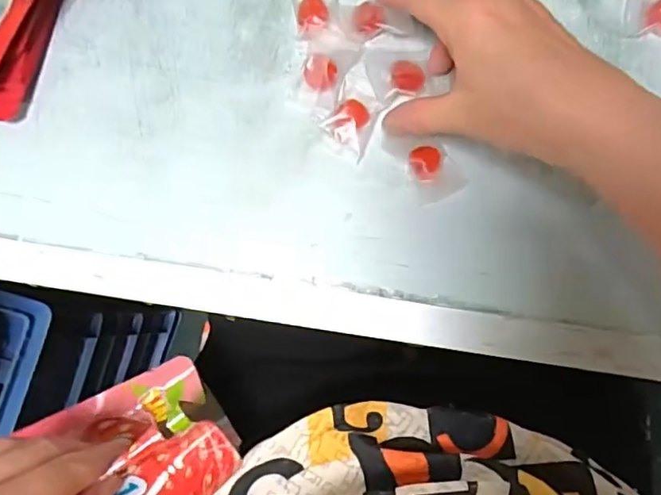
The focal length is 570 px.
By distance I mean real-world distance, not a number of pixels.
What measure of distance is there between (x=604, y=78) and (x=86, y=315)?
0.62 metres

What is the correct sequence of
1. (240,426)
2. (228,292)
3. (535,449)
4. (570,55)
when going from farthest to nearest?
1. (240,426)
2. (228,292)
3. (535,449)
4. (570,55)

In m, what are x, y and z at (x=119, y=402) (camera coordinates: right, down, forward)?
(-0.130, 0.096, 0.358)

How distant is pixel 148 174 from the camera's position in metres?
0.36

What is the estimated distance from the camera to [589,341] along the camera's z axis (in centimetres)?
33.9

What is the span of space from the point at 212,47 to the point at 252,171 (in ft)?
0.28

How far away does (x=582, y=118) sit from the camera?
0.25 metres

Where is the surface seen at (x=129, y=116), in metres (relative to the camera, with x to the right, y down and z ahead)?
(-0.126, -0.082, 0.363)

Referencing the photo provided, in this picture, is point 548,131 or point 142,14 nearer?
point 548,131

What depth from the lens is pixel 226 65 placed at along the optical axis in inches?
14.30

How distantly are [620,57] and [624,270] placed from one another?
0.14 metres

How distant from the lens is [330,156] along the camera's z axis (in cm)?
34.9

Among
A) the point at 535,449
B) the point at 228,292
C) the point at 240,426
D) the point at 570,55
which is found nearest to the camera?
the point at 570,55

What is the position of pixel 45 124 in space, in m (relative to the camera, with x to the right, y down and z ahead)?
(-0.177, -0.077, 0.364)

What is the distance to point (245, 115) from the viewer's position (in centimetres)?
35.9

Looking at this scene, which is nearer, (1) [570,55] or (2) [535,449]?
(1) [570,55]

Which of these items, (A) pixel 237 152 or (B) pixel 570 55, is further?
(A) pixel 237 152

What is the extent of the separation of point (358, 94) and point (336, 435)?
0.20 m

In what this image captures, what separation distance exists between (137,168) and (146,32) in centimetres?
8.9

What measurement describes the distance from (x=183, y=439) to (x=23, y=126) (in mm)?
216

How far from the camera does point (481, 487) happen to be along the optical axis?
0.26m

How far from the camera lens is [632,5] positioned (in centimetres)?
35.3

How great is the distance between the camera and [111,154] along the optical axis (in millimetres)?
361
